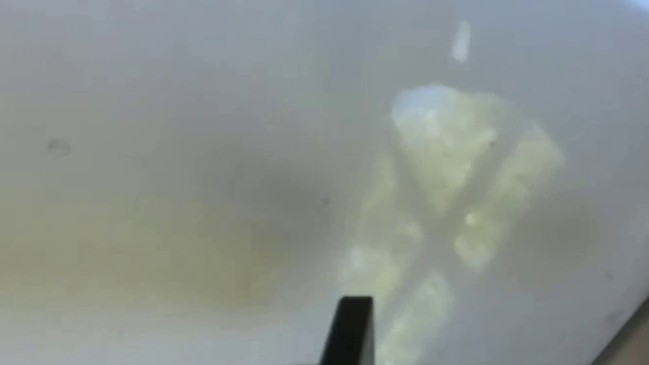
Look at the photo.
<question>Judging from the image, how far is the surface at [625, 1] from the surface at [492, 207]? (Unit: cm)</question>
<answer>5.4 centimeters</answer>
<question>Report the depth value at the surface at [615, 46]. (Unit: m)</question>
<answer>0.151 meters</answer>
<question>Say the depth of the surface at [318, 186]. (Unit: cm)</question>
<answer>16.1 centimeters</answer>
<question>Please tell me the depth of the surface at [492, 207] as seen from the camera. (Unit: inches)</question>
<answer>6.6 inches</answer>
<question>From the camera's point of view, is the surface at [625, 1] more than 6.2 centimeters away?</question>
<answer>Yes</answer>
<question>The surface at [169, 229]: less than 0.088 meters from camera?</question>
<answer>No</answer>
